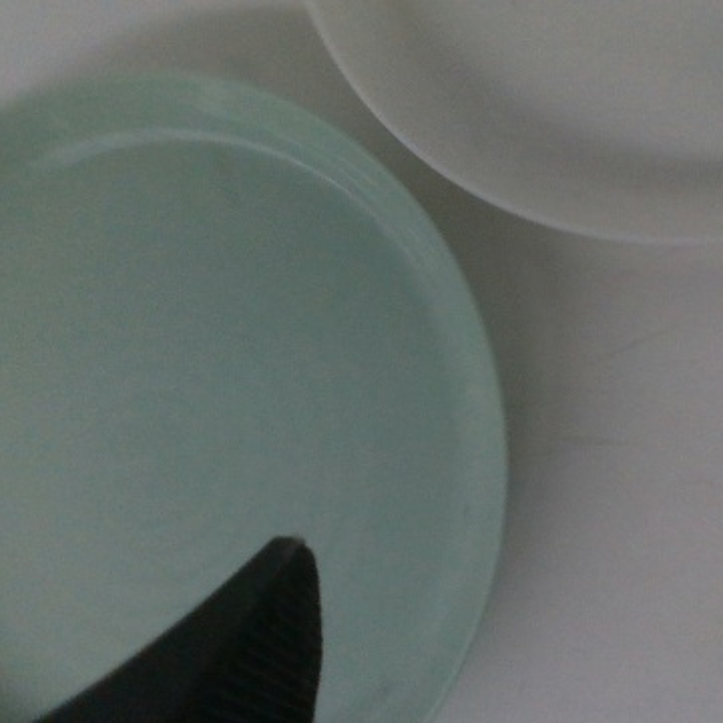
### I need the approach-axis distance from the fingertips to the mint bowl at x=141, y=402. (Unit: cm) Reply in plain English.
The mint bowl at x=141, y=402 lies ahead of the gripper tips, along the gripper axis, by 11.6 centimeters.

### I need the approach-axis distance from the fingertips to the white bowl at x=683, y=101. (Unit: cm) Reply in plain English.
The white bowl at x=683, y=101 lies ahead of the gripper tips, along the gripper axis, by 11.7 centimeters.

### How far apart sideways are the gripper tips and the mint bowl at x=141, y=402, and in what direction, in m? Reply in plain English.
The left-right offset of the mint bowl at x=141, y=402 with respect to the end effector is 0.095 meters to the left.

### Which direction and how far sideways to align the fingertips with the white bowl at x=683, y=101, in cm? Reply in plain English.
Compared with the fingertips, the white bowl at x=683, y=101 sits off to the side by 3.9 centimeters to the right.

